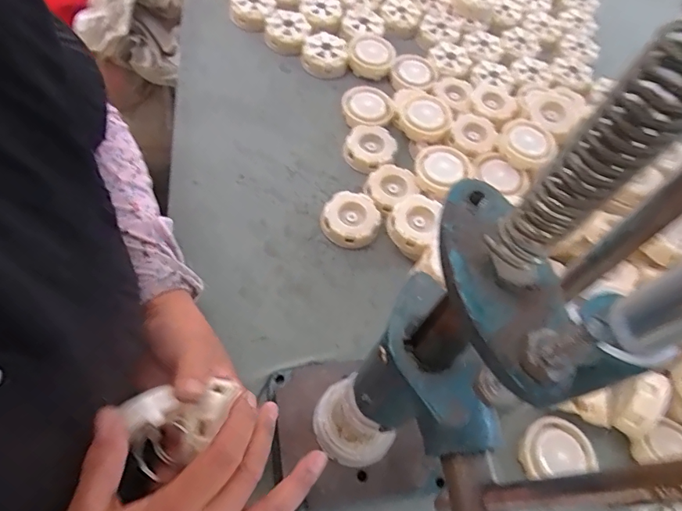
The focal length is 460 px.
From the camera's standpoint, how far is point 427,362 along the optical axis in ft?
0.660

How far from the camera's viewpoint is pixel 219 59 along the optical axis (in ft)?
1.999

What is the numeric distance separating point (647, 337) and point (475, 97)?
17.17 inches

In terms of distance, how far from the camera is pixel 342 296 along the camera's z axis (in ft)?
1.519

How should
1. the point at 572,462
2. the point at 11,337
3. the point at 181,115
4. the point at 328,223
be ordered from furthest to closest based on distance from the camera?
the point at 181,115 > the point at 328,223 > the point at 572,462 > the point at 11,337

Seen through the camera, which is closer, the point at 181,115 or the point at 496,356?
the point at 496,356

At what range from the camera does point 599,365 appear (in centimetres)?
22.2

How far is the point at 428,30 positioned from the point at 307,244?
0.382m

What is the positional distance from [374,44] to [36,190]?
0.473 meters

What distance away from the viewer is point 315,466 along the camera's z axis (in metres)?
0.305

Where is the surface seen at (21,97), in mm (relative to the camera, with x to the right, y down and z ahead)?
(-180, -89, 257)

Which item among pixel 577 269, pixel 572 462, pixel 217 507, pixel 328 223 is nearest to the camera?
pixel 577 269

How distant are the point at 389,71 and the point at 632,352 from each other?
1.607 feet

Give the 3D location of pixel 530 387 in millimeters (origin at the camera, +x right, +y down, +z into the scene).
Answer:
(53, 37, 127)

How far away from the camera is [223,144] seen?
53.2 centimetres

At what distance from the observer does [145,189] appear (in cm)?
42.2

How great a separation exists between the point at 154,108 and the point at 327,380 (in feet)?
2.165

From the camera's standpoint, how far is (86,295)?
0.937ft

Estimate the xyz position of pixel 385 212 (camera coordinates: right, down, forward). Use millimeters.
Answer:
(49, -48, 506)

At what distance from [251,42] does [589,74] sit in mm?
472

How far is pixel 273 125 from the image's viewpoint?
0.562 metres

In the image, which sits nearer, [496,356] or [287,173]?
[496,356]

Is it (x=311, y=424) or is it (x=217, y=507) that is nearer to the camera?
(x=217, y=507)
